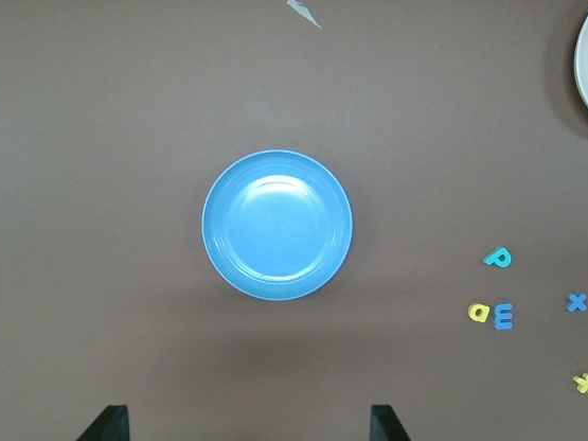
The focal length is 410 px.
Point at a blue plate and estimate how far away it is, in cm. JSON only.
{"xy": [275, 225], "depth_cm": 55.5}
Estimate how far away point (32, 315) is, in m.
0.589
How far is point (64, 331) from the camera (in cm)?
59.2
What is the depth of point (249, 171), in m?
0.540
